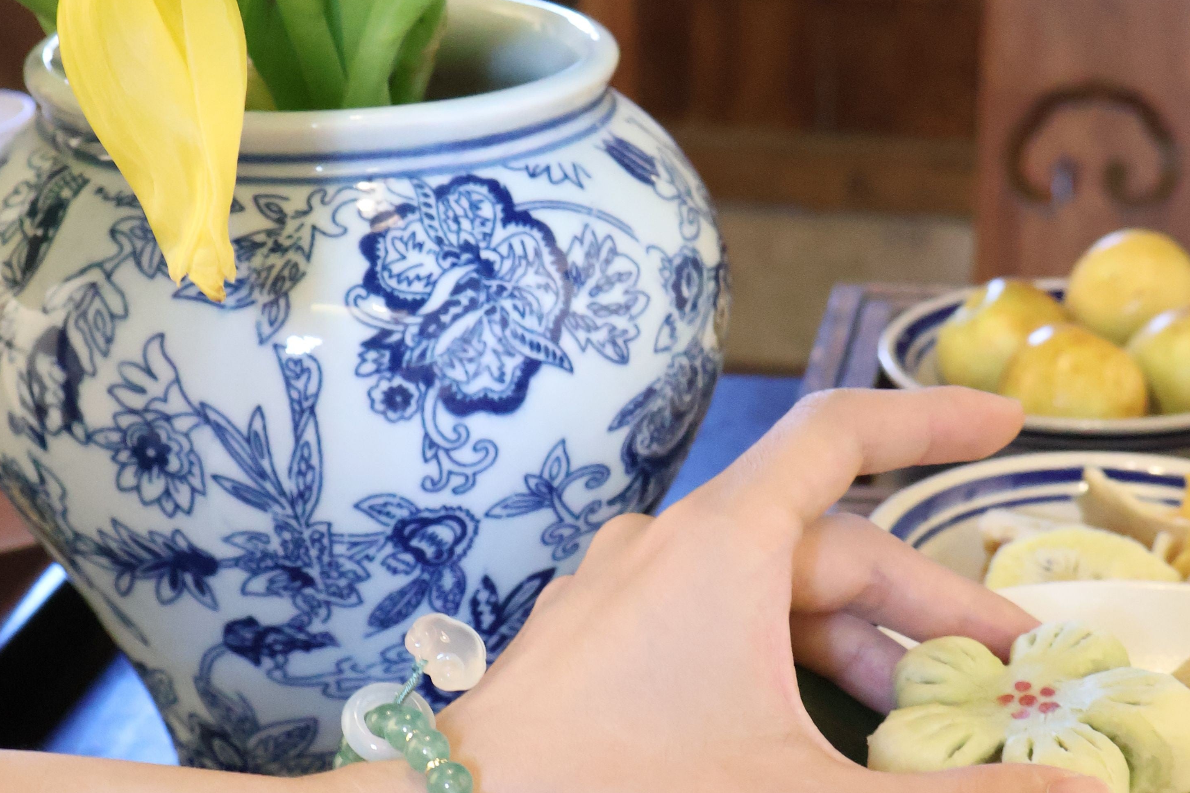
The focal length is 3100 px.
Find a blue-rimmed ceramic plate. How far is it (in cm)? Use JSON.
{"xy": [1147, 477], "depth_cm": 95.4}
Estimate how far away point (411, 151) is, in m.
0.77
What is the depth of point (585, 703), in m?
0.66
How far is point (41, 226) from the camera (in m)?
0.79
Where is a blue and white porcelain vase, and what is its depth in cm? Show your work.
Pixel: (341, 374)
Edges: (32, 521), (703, 189)
Span in the image = √((703 - 32)² + (521 - 189)²) = 749 px
Actual span ≈ 18.8 cm
Depth = focal length · actual span / span in the image = 3100 · 18.8 / 749 = 77.8 cm
